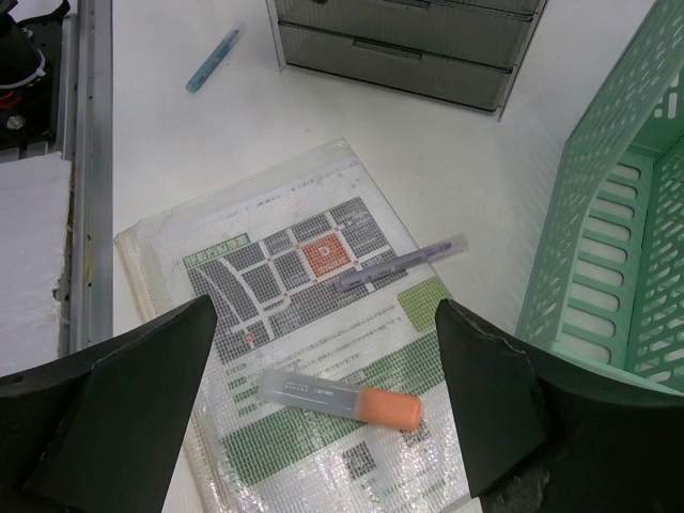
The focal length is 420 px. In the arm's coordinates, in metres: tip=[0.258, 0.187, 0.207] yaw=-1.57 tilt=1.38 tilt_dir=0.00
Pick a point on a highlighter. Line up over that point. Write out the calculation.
Highlighter: pixel (336, 398)
Going straight down, the gripper lands at: (334, 397)
Offset right in the picture ≈ 0.001 m
Offset up in the picture ≈ 0.000 m
Picture right, in the arm's axes = (cos(yaw), sin(yaw)) = (cos(-1.57), sin(-1.57)) = (0.001, -1.000)
Picture up, in the arm's axes = (-sin(yaw), cos(yaw)) = (1.000, 0.001)
Move = offset right * picture right + offset up * picture up = 0.001 * (0.001, -1.000) + 0.000 * (1.000, 0.001) = (0.000, -0.001) m
New position = tip + move = (0.258, 0.187) + (0.000, -0.001) = (0.258, 0.186) m
Length of the move = sqrt(0.000^2 + (-0.001)^2) = 0.001 m
Lined up before moving (within 0.02 m)? 0.001 < 0.02, so yes
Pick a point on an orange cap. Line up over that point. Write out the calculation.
Orange cap: pixel (378, 406)
Going straight down, the gripper lands at: (334, 397)
Offset right in the picture ≈ 0.031 m
Offset up in the picture ≈ -0.007 m
Picture right, in the arm's axes = (cos(yaw), sin(yaw)) = (cos(-1.57), sin(-1.57)) = (0.001, -1.000)
Picture up, in the arm's axes = (-sin(yaw), cos(yaw)) = (1.000, 0.001)
Move = offset right * picture right + offset up * picture up = 0.031 * (0.001, -1.000) + (-0.007) * (1.000, 0.001) = (-0.007, -0.031) m
New position = tip + move = (0.258, 0.187) + (-0.007, -0.031) = (0.251, 0.156) m
Length of the move = sqrt((-0.007)^2 + (-0.031)^2) = 0.032 m
Lined up before moving (within 0.02 m)? 0.032 >= 0.02, so no
